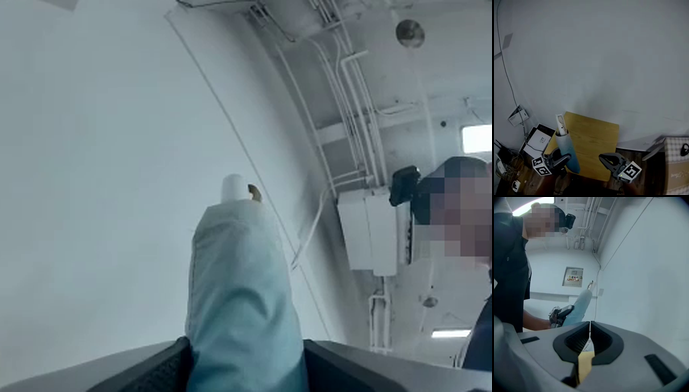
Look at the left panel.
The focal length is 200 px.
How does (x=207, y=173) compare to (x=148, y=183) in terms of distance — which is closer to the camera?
(x=148, y=183)

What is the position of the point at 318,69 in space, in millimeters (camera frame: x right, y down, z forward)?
(585, -1072, 1536)

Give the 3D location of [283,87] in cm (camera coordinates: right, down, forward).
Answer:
(29.3, -88.9, 157.3)

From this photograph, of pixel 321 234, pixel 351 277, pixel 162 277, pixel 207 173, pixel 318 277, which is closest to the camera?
pixel 162 277

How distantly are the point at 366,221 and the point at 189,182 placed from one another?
5.034ft

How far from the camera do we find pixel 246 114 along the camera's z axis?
3.745ft

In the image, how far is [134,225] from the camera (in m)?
0.526

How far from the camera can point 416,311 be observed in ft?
7.106

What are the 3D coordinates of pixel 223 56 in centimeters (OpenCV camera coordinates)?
(-12.6, -83.0, 111.0)

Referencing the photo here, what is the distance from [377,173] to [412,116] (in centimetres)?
55.7

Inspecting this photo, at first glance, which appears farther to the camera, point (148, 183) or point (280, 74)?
point (280, 74)

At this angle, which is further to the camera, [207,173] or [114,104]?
[207,173]

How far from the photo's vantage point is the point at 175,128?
2.435ft

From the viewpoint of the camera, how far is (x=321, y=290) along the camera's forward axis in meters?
1.508

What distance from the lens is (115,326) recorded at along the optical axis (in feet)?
1.277

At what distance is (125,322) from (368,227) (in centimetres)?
184.5

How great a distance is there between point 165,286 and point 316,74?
1855 mm

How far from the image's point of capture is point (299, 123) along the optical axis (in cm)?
165.8

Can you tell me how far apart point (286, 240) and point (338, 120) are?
1.186m

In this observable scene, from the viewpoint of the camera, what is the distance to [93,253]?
41.7 cm

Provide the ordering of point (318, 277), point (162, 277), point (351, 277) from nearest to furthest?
point (162, 277)
point (318, 277)
point (351, 277)

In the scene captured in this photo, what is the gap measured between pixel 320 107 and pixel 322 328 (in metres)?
1.938

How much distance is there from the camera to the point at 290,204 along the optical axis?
4.405ft
